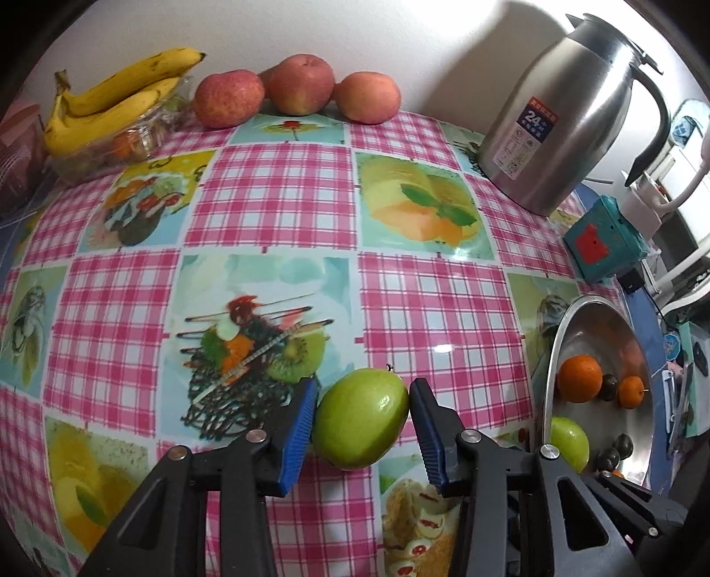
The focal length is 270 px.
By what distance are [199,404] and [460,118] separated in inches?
17.57

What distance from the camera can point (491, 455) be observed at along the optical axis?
0.066 m

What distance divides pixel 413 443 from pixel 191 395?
0.129 metres

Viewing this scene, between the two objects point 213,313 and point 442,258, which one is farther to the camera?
point 442,258

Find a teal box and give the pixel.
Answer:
[604, 240]

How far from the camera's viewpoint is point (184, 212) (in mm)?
167

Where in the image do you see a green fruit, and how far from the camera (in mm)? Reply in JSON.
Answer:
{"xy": [360, 418], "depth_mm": 101}

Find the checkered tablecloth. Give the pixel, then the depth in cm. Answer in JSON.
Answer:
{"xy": [275, 204], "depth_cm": 18.3}

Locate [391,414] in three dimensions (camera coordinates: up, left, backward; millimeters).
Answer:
(-41, -13, -105)

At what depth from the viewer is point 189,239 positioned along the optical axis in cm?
16.0

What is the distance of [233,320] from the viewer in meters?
0.148

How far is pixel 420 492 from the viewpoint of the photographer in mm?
130

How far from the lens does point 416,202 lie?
0.212 m

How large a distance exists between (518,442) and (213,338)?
0.209 metres

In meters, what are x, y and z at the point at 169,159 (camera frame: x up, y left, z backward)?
(0.152, 0.189, -0.189)

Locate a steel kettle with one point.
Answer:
(564, 111)

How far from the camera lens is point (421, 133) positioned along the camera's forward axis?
10.84 inches

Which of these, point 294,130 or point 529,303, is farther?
point 294,130

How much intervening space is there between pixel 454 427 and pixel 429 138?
1.054ft

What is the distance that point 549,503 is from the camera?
0.044 meters

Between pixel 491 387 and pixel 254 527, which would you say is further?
pixel 491 387
